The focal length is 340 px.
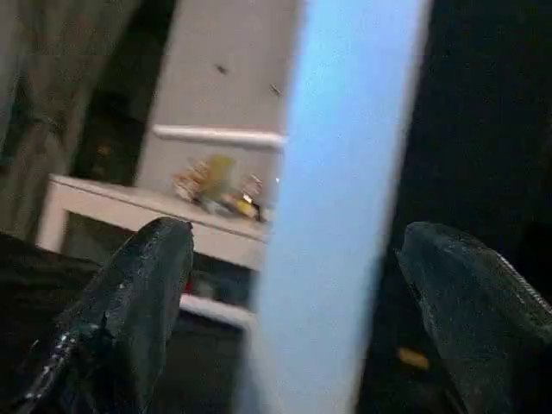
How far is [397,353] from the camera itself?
0.624 meters

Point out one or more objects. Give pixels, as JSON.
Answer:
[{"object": "pale blue-white tube", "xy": [345, 198]}]
